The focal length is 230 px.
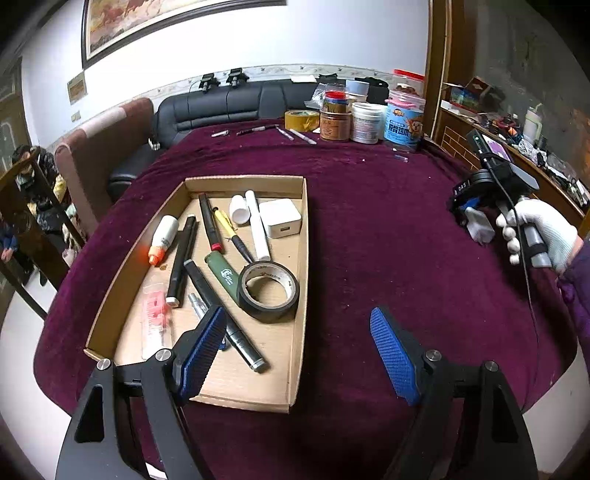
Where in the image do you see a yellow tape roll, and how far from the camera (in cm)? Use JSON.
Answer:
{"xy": [301, 120], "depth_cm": 58.2}

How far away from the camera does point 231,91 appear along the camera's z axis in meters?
1.223

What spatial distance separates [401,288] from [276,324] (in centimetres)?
14.2

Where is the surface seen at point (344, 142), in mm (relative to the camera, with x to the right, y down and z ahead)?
(127, -283, 541)

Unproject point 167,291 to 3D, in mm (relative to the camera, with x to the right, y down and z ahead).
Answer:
(-135, 44, 209)

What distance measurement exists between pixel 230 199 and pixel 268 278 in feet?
0.556

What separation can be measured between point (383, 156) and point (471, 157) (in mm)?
885

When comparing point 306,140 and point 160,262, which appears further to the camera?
point 306,140

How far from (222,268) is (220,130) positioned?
59.4cm

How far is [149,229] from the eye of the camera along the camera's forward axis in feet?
0.823

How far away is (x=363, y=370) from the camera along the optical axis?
0.559ft

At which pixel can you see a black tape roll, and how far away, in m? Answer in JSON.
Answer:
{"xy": [268, 292], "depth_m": 0.228}

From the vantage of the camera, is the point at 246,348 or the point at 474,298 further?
the point at 474,298

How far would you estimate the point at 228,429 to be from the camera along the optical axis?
5.08 inches

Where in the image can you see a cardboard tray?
(301, 295)

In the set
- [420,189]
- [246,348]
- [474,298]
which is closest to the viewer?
[246,348]

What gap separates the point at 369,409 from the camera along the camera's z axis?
14.5 centimetres

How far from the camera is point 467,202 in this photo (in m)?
0.309

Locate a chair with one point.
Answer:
[103, 148]

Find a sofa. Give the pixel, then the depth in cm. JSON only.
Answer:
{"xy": [229, 107], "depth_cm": 125.3}

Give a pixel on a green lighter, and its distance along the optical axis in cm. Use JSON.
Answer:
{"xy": [221, 275], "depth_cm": 22.5}

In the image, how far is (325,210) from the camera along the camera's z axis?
1.077ft

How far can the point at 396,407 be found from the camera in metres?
0.143
